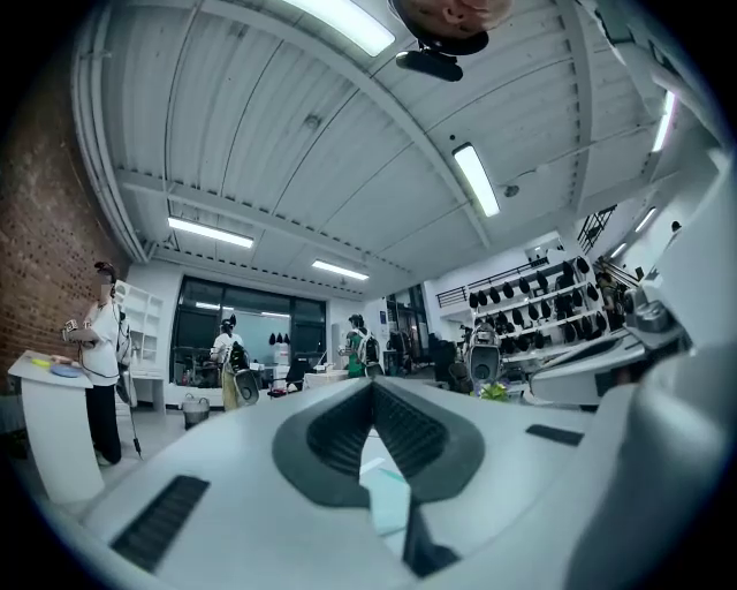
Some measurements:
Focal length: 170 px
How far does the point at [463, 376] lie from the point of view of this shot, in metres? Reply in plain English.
Maybe 2.57 metres.
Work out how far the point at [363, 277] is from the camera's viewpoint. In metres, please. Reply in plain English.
That's 3.40 metres.
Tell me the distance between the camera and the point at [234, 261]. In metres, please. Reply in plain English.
Depth: 2.96 metres.
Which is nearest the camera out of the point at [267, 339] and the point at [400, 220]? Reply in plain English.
Looks like the point at [400, 220].
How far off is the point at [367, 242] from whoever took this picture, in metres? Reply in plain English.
2.97 metres from the camera.
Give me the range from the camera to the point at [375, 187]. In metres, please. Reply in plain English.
1.90 metres, roughly.
